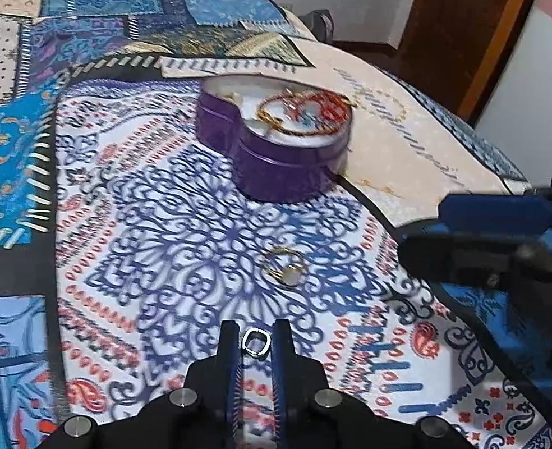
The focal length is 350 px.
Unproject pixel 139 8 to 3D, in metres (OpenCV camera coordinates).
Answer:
(-0.263, -0.436, 0.551)

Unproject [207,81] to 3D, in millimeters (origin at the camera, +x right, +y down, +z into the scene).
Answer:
(-41, -89, 198)

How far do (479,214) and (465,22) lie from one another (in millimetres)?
1910

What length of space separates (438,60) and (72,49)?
1.895 metres

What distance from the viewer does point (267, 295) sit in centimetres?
13.9

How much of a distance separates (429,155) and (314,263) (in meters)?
0.168

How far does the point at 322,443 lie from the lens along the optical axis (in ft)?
0.212

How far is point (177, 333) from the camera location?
0.121 m

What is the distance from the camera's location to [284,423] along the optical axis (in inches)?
2.78

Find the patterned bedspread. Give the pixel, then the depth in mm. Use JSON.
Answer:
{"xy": [156, 242], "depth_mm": 146}

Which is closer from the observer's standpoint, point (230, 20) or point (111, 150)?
point (111, 150)

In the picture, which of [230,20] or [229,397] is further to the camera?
[230,20]

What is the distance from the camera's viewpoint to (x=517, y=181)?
273 millimetres

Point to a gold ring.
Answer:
(285,266)

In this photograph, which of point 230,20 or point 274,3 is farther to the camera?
point 274,3

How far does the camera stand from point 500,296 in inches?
5.26

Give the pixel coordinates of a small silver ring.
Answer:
(257, 343)

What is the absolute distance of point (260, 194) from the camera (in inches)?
6.94

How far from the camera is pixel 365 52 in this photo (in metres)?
1.948

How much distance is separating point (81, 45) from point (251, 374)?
1.719ft

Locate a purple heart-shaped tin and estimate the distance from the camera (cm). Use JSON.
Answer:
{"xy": [285, 152], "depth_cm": 16.0}
